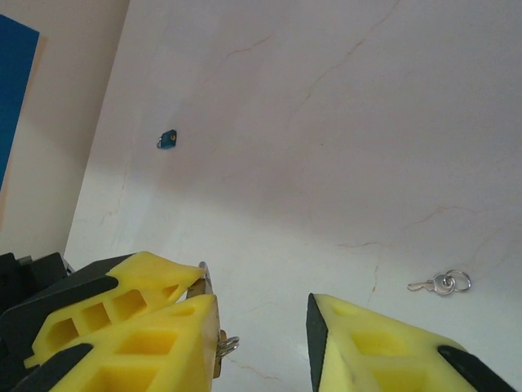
**Question:** Hey, is the spare key at 445,283 within 0.09 meters of your fingertips right now? Return a boolean.
**Answer:** False

